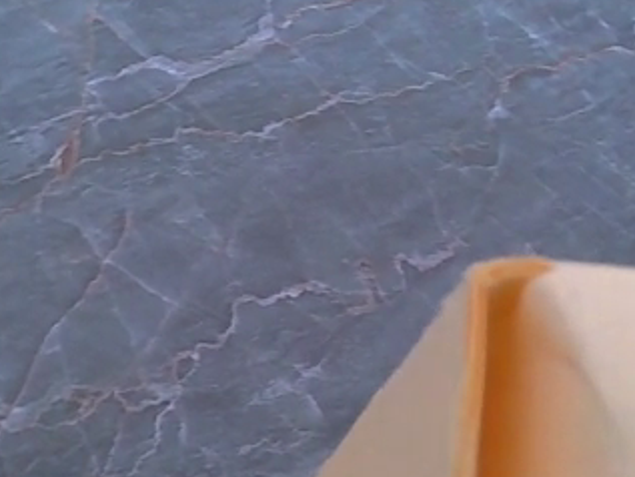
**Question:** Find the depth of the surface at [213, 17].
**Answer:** 0.182 m.

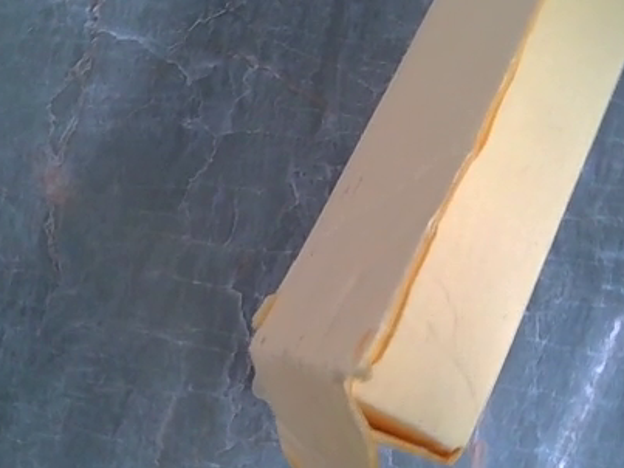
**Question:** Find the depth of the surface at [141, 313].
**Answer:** 0.213 m.

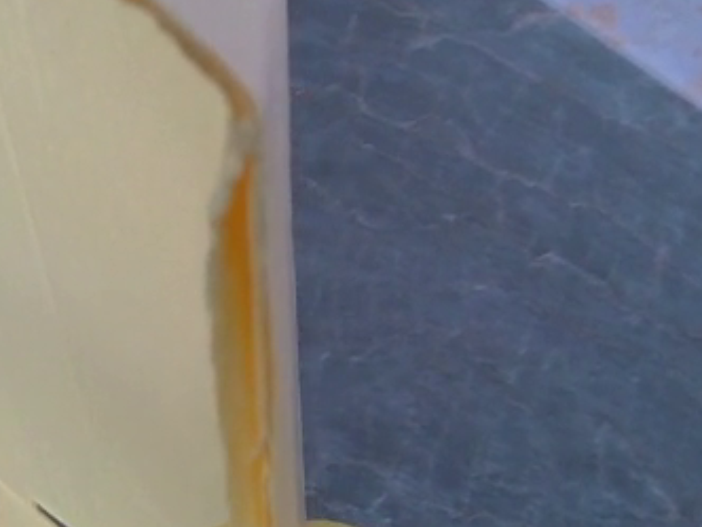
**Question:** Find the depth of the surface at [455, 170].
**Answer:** 0.417 m.

